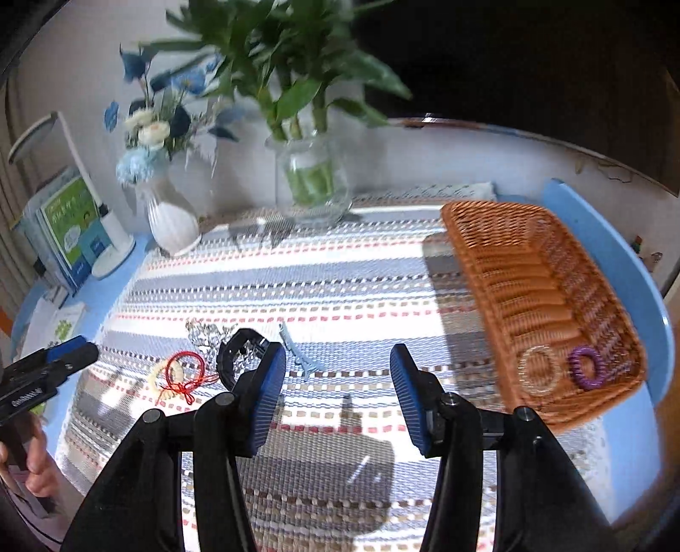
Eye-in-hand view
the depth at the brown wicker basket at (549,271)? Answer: Approx. 26.8 cm
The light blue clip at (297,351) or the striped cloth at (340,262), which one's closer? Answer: The light blue clip
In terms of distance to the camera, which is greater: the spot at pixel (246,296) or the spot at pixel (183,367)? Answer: The spot at pixel (246,296)
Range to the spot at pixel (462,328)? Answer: Approx. 25.2 cm
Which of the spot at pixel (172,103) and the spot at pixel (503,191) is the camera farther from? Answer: The spot at pixel (503,191)
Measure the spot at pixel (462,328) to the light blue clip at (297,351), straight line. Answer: Approx. 17.4 cm
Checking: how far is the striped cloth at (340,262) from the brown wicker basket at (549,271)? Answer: Approx. 29.5 cm
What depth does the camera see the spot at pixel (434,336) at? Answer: Approx. 25.3 cm
